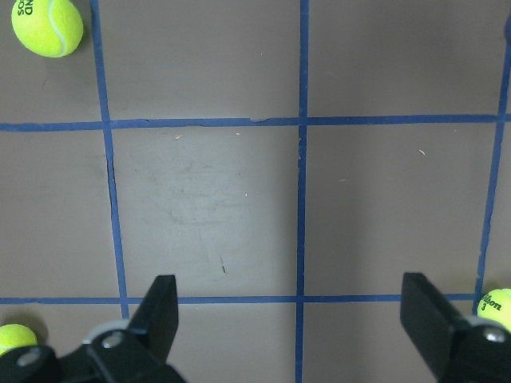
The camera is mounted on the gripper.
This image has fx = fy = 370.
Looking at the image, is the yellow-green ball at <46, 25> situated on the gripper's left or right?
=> left
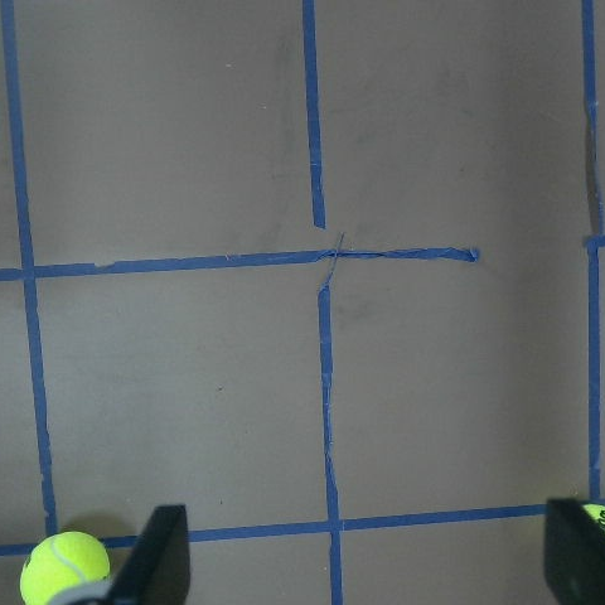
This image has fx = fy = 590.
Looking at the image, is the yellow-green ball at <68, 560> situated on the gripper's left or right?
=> left
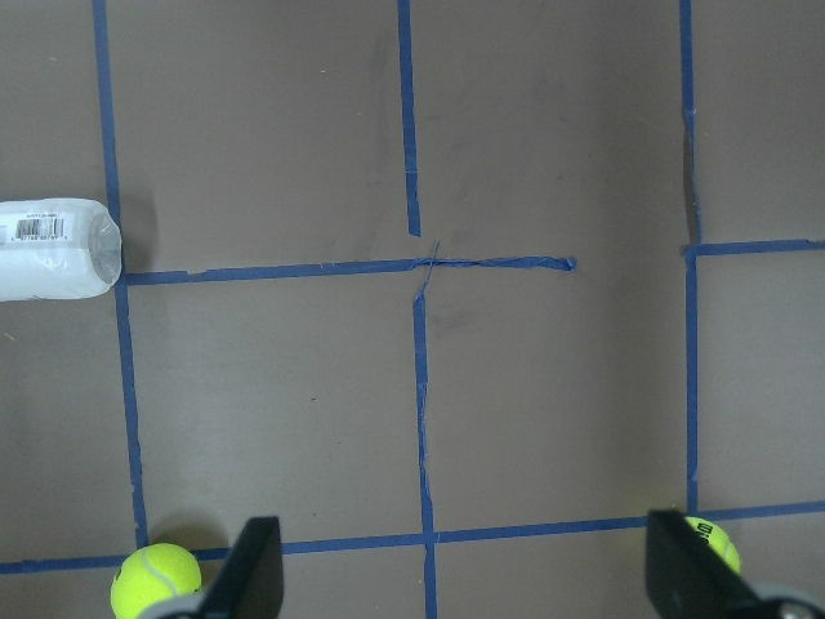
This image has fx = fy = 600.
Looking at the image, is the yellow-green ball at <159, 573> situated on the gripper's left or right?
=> left
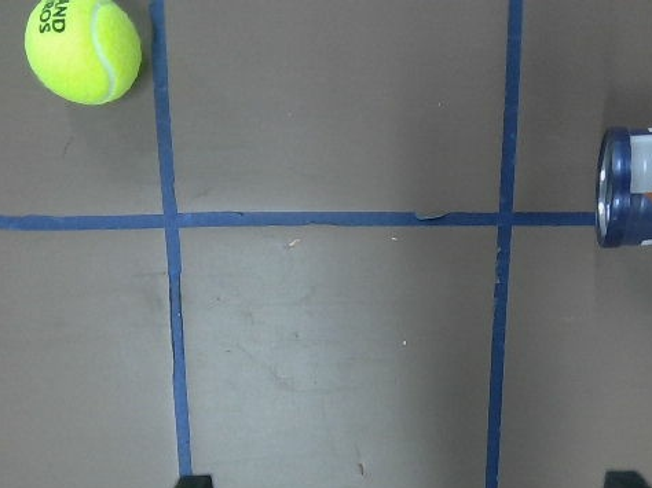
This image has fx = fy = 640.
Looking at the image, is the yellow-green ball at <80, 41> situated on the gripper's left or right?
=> left
